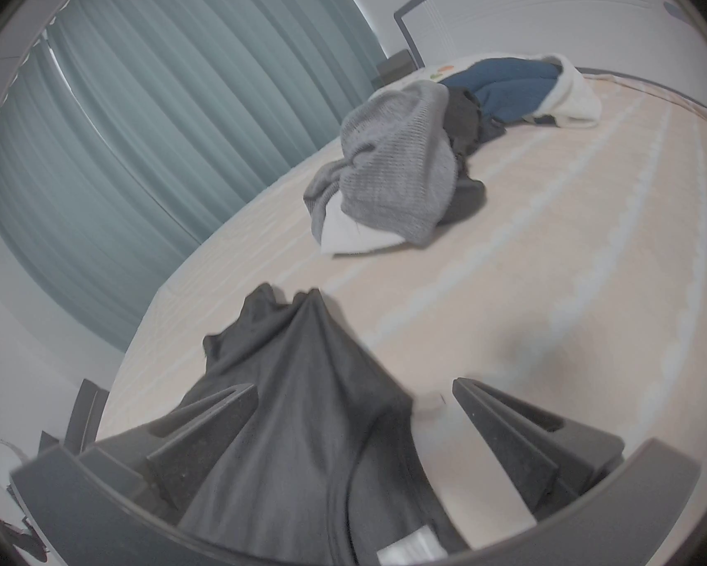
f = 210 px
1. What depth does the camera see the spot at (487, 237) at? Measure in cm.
15.5 cm
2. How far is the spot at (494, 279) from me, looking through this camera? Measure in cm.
13.2 cm
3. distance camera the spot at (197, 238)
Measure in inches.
48.0 in
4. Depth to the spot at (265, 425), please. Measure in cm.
13.7 cm
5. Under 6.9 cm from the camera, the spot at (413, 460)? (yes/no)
no
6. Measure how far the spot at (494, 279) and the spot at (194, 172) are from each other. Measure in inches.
59.1 in
